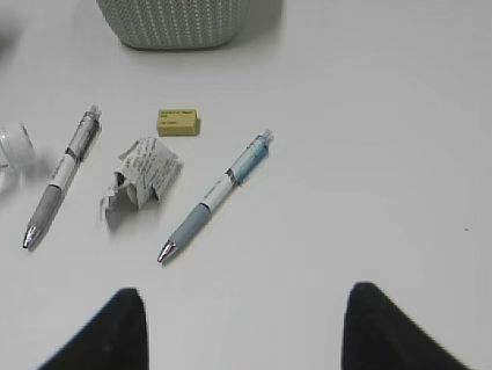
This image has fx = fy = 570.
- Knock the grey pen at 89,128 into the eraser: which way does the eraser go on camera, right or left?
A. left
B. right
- B.
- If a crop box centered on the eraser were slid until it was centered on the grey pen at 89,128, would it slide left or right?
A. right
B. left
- B.
